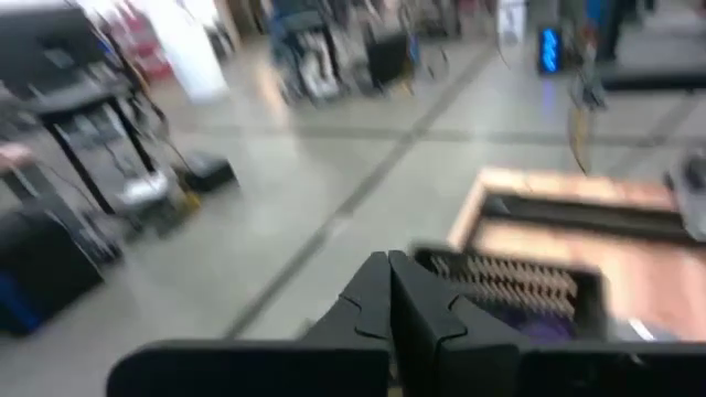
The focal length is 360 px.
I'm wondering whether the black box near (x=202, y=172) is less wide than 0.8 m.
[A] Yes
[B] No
A
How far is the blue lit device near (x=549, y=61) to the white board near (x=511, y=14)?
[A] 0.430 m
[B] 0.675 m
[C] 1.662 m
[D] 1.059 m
C
